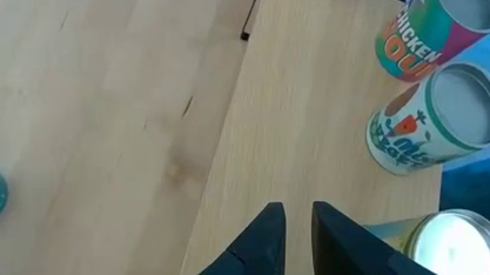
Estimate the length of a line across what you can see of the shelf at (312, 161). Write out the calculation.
Physical size ≈ 19.2 cm
Endpoints: (221, 135), (437, 198)
Apparent size = √((437 - 221)² + (198 - 135)²) = 225 px
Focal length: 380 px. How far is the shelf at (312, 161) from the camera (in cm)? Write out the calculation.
Distance = focal length · physical size / apparent size = 380 · 19.2 / 225 = 32.4 cm
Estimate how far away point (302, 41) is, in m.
0.335
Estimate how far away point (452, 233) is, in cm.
20.8
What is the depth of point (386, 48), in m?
0.341
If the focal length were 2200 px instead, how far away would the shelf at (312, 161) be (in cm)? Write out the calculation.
Distance = focal length · physical size / apparent size = 2200 · 19.2 / 225 = 187.7 cm
